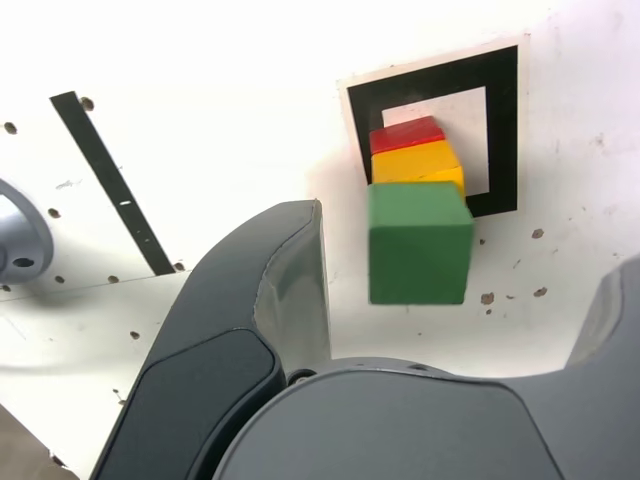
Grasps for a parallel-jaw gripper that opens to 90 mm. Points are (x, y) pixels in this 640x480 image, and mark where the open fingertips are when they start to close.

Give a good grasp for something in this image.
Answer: [[338, 244], [488, 207]]

